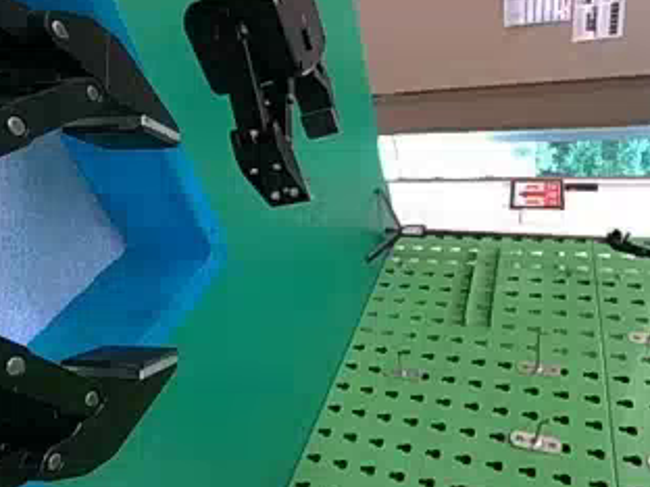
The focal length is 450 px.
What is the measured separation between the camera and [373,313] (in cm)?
102.7

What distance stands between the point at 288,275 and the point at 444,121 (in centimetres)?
240.2

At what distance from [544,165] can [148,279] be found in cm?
444.0

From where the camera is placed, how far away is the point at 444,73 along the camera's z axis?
262.1 centimetres

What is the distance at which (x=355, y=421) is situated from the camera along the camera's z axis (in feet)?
2.670

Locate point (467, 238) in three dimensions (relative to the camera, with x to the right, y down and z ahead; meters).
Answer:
(0.376, -0.014, 1.154)

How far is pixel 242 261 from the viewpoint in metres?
0.624

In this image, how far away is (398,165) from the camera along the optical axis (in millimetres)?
4139

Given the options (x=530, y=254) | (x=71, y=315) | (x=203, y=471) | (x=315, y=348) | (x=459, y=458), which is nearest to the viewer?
(x=71, y=315)

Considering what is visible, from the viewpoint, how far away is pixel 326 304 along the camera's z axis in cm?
86.7

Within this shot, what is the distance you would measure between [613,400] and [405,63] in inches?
94.59

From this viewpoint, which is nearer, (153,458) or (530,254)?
(153,458)

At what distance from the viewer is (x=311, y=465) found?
771mm

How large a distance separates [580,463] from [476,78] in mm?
2368

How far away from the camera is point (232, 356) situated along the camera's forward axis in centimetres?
61.2

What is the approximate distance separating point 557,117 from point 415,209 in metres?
1.477

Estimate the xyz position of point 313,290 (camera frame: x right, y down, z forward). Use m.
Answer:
(-0.018, 0.085, 0.818)

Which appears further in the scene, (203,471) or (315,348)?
(315,348)

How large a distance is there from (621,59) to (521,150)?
1.902 meters

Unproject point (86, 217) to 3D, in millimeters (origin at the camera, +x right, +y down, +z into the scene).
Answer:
(-202, -22, 404)

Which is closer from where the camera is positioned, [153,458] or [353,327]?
[153,458]

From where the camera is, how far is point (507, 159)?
13.390 ft

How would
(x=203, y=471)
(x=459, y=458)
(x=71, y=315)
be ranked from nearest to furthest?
(x=71, y=315) → (x=203, y=471) → (x=459, y=458)
